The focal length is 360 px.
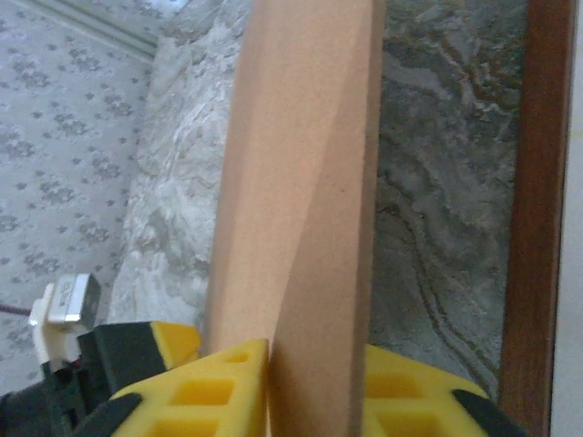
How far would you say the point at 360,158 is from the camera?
0.064 meters

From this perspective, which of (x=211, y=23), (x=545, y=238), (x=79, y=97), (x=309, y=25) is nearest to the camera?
(x=309, y=25)

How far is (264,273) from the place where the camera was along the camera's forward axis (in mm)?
129

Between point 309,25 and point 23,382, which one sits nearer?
point 309,25

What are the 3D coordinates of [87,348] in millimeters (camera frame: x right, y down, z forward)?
(-131, 83, 226)

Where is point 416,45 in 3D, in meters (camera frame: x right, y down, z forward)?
(0.072, -0.101, 0.205)

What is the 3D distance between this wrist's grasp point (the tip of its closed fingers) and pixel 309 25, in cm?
10.1

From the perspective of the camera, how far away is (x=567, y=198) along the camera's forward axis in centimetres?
13.6

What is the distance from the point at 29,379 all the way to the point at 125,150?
0.393 meters

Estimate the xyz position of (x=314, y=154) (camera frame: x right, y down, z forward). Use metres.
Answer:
(0.006, -0.016, 0.090)

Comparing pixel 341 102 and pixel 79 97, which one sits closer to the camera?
pixel 341 102

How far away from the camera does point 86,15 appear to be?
579 millimetres

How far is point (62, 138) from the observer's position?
22.50 inches

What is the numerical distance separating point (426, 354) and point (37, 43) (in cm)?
69.2

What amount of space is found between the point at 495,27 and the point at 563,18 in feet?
0.095

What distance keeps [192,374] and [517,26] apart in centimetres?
19.7

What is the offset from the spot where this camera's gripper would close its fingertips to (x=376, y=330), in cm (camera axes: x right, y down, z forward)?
(4.5, 2.5, 10.1)

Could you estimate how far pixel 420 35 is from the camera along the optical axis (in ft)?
0.670

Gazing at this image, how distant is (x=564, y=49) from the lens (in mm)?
147

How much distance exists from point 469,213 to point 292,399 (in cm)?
13.0

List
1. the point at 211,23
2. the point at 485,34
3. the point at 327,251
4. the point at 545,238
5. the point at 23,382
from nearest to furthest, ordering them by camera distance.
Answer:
the point at 327,251 < the point at 545,238 < the point at 485,34 < the point at 211,23 < the point at 23,382

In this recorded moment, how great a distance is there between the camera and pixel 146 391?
0.065 m

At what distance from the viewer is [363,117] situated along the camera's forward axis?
2.57 inches

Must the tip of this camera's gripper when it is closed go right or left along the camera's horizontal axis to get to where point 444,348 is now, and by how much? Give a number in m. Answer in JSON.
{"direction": "right", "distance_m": 0.070}

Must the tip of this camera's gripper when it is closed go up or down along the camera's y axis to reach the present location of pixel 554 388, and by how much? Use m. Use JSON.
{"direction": "down", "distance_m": 0.027}

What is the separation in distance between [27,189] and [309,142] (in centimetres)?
60.7

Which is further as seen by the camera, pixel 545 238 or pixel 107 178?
pixel 107 178
